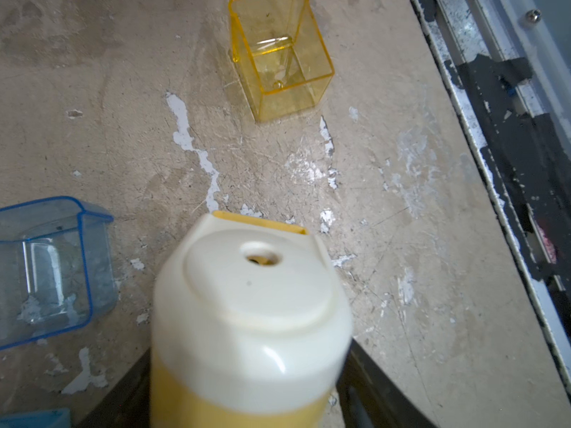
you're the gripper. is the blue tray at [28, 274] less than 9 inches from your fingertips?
Yes.
